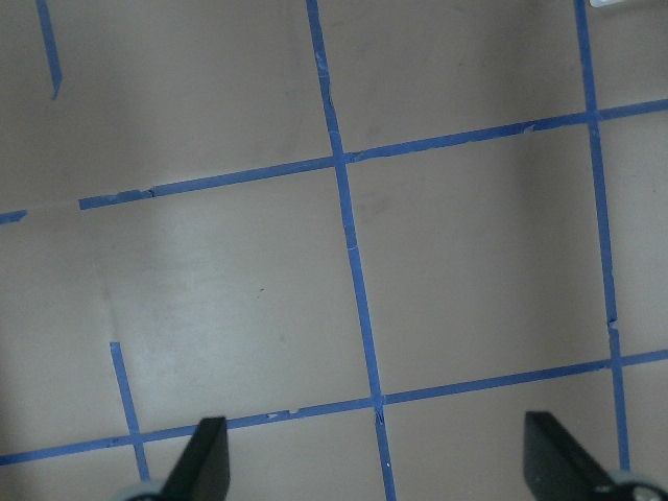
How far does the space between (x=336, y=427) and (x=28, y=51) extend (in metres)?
0.461

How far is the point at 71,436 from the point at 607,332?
1.793ft

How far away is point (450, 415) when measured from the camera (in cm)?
48.4

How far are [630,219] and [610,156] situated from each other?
64 mm

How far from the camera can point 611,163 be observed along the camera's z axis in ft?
1.484

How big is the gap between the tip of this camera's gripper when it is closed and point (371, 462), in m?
0.368

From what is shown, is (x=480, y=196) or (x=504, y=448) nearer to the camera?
(x=480, y=196)

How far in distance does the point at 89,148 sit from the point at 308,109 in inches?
8.22

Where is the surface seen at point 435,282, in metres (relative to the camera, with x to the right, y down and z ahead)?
(0.093, 0.034, 0.467)

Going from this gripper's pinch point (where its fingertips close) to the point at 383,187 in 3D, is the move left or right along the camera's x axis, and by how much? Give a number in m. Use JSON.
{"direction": "right", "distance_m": 0.030}

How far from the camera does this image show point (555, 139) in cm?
45.0

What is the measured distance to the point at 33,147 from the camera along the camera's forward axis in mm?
451

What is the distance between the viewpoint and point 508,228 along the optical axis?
46.0 centimetres

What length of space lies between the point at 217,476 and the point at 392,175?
0.357 metres

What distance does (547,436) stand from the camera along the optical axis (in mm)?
129

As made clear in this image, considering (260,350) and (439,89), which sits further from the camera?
(260,350)

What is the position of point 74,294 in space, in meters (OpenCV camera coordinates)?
(-0.258, 0.046, 0.468)

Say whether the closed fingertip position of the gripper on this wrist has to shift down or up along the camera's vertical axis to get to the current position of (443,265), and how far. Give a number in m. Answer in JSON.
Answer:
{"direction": "up", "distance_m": 0.043}

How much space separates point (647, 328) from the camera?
1.549 feet

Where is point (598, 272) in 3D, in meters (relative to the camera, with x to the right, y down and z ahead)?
(0.250, 0.025, 0.466)

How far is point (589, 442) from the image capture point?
48.7 centimetres

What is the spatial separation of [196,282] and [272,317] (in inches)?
3.20

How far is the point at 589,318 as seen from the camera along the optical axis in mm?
471

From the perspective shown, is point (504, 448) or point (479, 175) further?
point (504, 448)

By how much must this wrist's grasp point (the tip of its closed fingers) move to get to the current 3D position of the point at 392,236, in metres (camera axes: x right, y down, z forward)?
(0.040, -0.071, 0.302)
